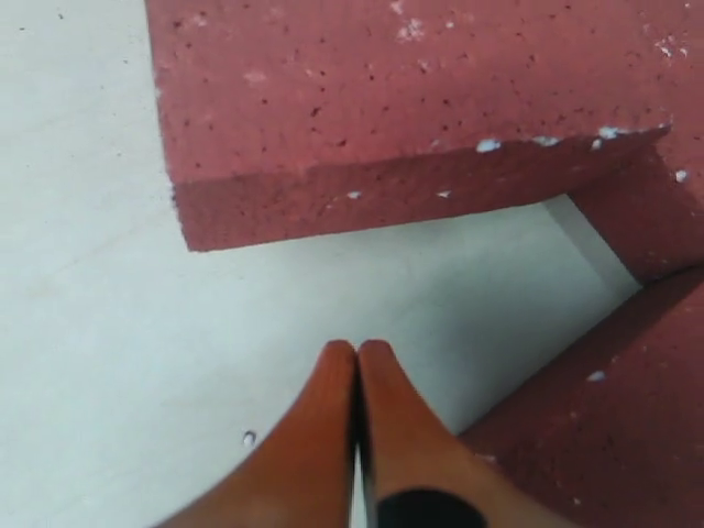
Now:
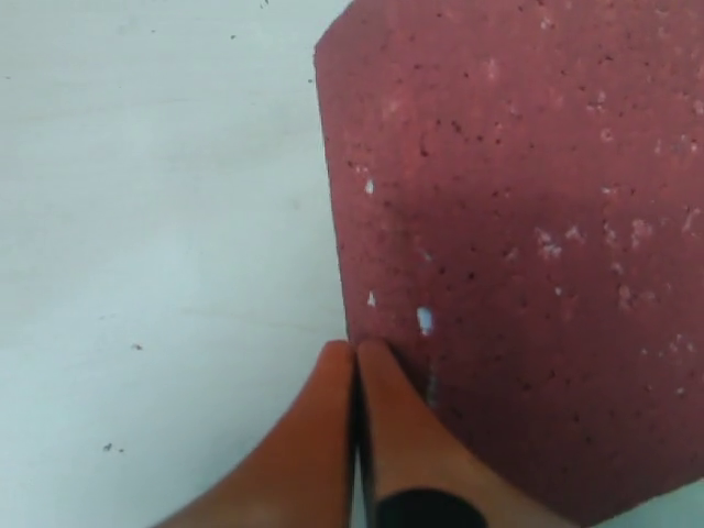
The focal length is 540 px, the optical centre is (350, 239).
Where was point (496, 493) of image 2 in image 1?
on the gripper
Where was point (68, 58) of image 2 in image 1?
out of view
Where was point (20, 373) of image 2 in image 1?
out of view
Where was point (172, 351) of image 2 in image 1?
out of view
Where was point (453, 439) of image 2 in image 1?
on the gripper
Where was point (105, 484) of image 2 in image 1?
out of view
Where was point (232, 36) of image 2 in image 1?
out of view
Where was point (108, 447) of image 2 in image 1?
out of view
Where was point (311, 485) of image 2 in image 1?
on the gripper
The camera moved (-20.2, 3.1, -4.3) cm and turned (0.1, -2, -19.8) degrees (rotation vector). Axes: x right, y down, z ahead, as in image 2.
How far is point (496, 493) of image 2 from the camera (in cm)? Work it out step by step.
In image 1: it moves with the camera, so can't triangulate
Depth by eye ≈ 6.4 cm
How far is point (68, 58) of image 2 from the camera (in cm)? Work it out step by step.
In image 1: out of view, so can't triangulate
Depth by eye ≈ 18.5 cm
